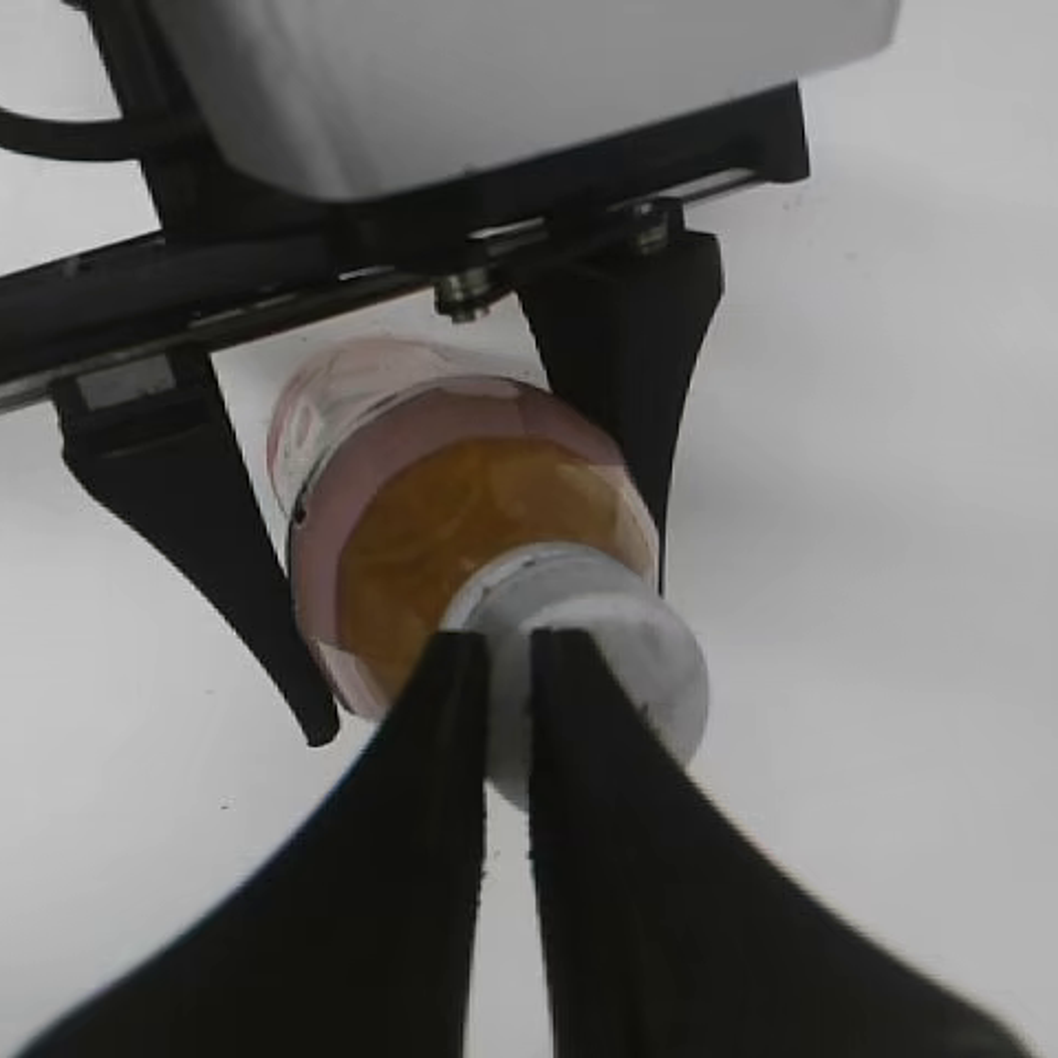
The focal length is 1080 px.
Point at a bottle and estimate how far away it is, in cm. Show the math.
Location: (455, 519)
Endpoints: (297, 615), (649, 516)
Apparent size = √((649 - 297)² + (615 - 516)²) = 366 px
Physical size ≈ 5.4 cm
Distance from the camera = focal length × physical size / apparent size = 1080 × 5.4 / 366 = 15.9 cm
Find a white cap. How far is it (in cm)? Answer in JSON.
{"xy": [649, 653], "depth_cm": 11.6}
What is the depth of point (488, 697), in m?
0.11
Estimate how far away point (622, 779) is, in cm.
8.7
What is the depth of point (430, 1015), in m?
0.06
